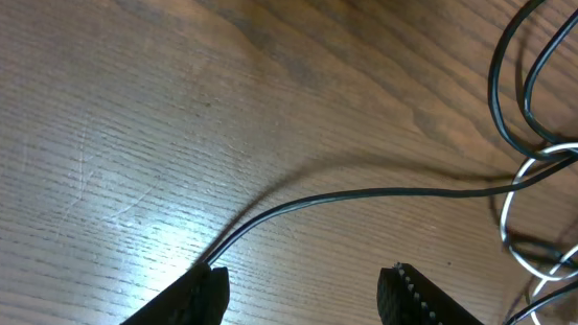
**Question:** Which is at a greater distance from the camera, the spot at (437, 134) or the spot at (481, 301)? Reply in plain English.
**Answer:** The spot at (481, 301), it's more distant.

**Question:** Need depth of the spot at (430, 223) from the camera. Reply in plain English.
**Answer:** Roughly 0.220 m.

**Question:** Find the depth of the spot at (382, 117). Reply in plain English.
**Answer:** Roughly 0.194 m from the viewpoint.

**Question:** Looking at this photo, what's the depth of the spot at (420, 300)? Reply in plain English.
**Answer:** Around 0.074 m.

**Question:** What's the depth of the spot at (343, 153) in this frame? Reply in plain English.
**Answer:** Its depth is about 0.196 m.

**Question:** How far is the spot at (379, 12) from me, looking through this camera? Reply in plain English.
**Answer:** Around 0.177 m.

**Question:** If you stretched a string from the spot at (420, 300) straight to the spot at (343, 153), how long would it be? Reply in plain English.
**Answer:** Straight line: 0.127 m.

